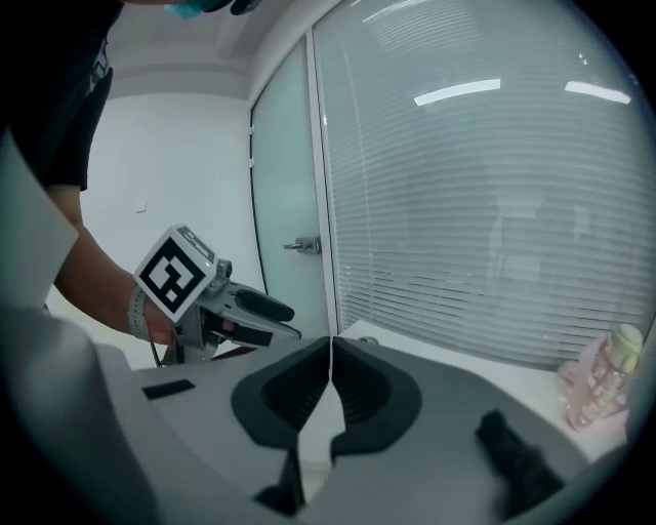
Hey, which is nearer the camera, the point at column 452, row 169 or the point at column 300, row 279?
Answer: The point at column 452, row 169
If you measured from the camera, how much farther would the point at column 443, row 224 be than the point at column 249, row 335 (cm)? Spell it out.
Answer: Seventeen centimetres
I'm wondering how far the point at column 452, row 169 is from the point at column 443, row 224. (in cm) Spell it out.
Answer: Fourteen centimetres
